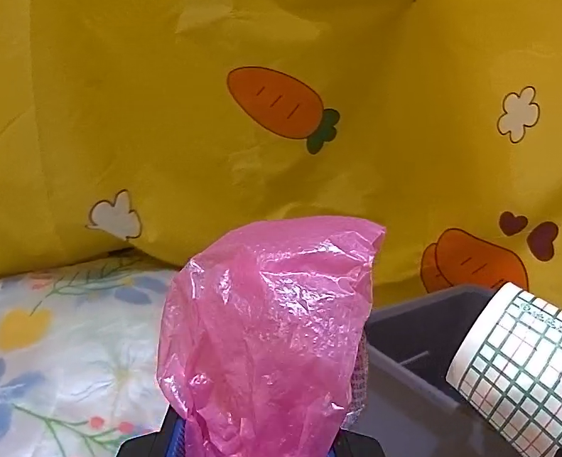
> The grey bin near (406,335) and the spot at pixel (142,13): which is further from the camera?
The spot at pixel (142,13)
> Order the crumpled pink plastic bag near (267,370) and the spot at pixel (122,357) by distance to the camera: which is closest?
The crumpled pink plastic bag near (267,370)
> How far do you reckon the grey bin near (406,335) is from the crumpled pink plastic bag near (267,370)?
0.296 meters
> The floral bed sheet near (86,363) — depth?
0.324 meters
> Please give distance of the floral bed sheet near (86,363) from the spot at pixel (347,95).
0.454 meters
